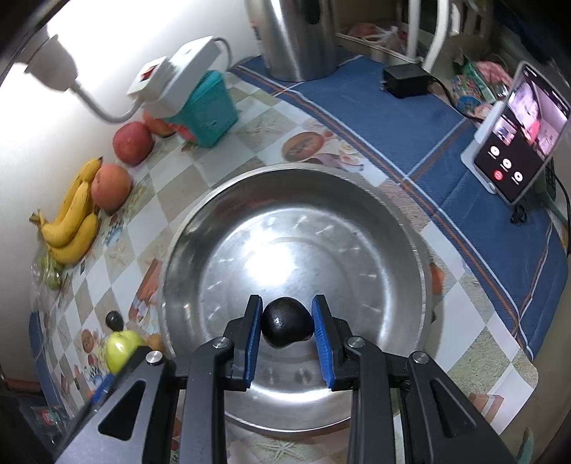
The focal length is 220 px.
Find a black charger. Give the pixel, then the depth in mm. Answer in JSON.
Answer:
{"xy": [405, 80], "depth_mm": 203}

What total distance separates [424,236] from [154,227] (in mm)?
306

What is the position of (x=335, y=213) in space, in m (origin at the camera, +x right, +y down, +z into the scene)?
(0.048, -0.030, 0.198)

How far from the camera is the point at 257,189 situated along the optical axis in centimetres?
20.2

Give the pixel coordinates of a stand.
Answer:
(478, 150)

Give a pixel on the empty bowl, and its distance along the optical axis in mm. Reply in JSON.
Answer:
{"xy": [286, 232], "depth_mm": 207}

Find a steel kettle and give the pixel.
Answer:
(296,39)

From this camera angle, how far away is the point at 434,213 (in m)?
0.181

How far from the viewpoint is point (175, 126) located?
0.233 meters

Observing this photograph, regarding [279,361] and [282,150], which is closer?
[279,361]

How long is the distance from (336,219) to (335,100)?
7.26 inches

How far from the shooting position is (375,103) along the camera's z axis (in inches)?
9.22

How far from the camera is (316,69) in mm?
256

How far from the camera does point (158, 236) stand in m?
0.238

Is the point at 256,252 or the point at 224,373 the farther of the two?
the point at 256,252

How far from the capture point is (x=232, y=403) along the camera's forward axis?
151mm

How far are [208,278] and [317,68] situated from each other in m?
0.337

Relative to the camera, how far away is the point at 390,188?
197mm

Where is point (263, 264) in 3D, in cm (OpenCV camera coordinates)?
(-1.9, 1.8, 20.3)

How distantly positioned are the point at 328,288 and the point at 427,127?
242 mm

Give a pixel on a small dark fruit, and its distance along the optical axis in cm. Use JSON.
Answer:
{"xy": [286, 327], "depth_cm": 10.6}
